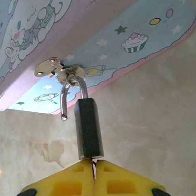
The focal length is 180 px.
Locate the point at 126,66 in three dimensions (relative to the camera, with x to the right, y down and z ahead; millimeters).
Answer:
(22, -24, 141)

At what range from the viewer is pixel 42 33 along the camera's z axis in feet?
0.347

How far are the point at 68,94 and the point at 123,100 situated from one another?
4.9 cm

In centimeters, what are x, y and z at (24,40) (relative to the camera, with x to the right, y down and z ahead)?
(-5.0, -3.9, 12.1)

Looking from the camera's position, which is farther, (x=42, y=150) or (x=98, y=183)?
(x=42, y=150)

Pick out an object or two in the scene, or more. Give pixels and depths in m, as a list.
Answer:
- table (182, 128): 0.118 m
- tin box (96, 32): 0.098 m
- padlock (87, 128): 0.088 m

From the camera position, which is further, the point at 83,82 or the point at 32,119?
the point at 32,119

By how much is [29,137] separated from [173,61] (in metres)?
0.198

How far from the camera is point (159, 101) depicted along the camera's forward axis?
5.14 inches

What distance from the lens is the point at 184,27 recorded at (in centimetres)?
11.5

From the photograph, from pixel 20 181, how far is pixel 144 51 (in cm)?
22.9

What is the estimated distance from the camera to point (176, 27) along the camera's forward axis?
0.112 meters

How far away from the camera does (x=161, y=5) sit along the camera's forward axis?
0.092 metres

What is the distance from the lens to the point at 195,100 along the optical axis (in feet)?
0.379

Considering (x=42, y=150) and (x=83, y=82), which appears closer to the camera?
(x=83, y=82)

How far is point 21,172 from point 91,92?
0.528 ft

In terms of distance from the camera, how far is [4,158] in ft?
0.916

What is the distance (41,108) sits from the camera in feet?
0.581
